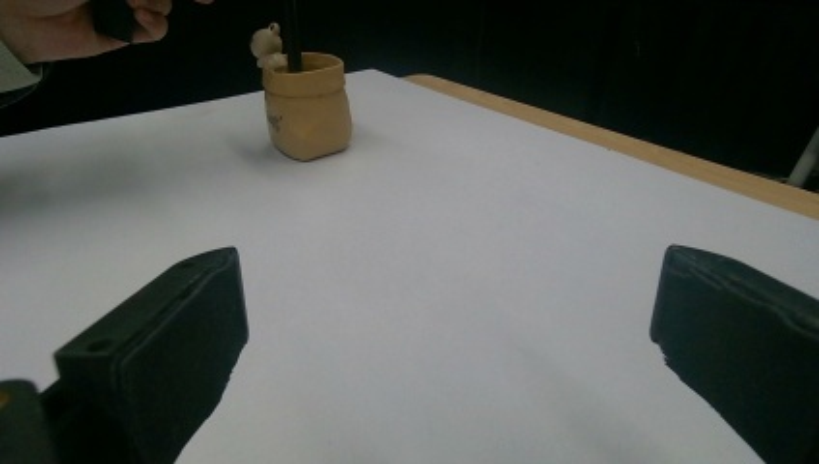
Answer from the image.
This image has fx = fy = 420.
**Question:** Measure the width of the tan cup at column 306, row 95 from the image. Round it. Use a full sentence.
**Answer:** Edge to edge, the tan cup at column 306, row 95 spans 7 cm.

